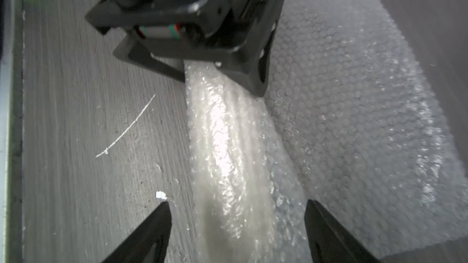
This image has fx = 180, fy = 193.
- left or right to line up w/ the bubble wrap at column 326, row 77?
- right
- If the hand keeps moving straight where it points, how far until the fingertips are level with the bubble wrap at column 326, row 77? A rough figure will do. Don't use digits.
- five inches
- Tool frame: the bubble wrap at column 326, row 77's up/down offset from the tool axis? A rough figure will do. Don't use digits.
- one inch up
